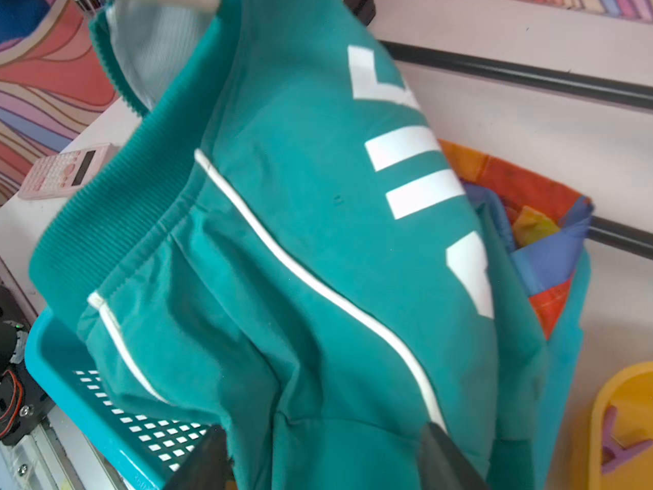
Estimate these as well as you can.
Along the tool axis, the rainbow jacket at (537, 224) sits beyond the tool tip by 13.8 cm.
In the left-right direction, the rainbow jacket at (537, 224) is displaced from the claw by 13.5 cm right.
